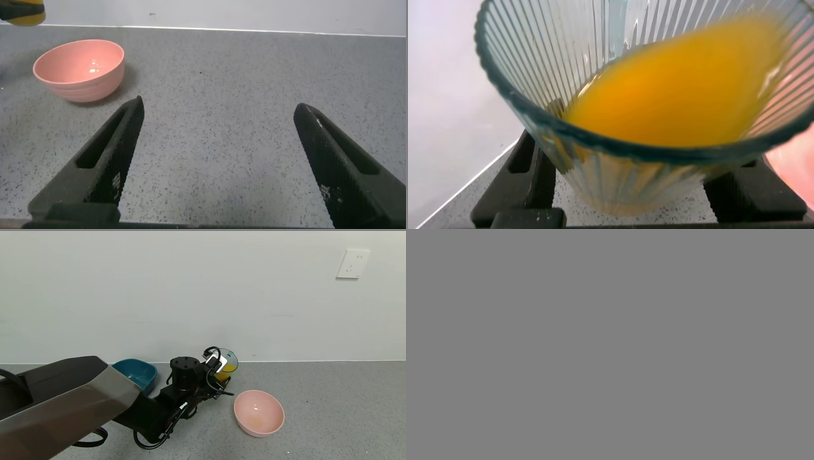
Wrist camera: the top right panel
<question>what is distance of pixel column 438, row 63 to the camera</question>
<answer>9.8 in</answer>
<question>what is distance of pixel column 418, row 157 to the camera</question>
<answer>11.5 in</answer>
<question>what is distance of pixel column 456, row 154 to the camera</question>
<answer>12.6 in</answer>
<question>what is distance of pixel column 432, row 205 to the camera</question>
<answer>13.5 in</answer>
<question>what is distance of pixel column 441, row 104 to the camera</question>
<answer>10.8 in</answer>
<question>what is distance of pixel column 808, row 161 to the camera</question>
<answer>6.9 in</answer>
